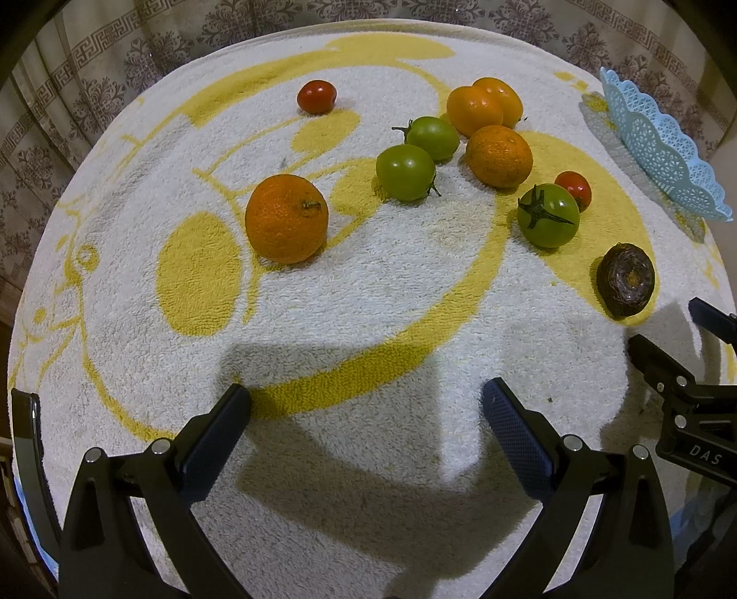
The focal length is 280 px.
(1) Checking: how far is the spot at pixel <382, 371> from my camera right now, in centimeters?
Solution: approx. 10.3cm
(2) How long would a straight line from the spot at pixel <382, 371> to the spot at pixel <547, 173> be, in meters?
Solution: approx. 0.157m
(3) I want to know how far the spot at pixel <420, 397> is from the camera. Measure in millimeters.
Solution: approx. 99mm
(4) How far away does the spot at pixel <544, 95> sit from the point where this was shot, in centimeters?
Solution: approx. 17.5cm
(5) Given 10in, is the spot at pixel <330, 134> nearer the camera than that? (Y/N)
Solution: Y
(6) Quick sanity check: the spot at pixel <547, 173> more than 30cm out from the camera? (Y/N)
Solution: N
